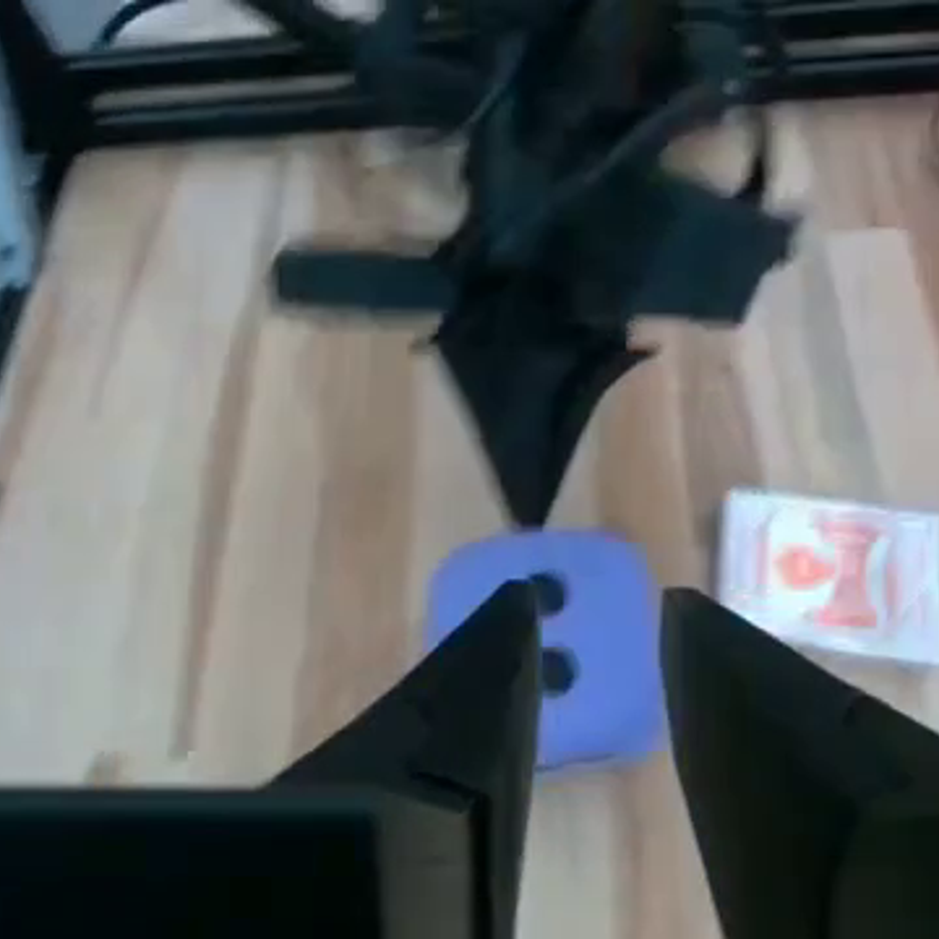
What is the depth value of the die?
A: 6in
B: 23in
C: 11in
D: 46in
C
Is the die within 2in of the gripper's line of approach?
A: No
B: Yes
A
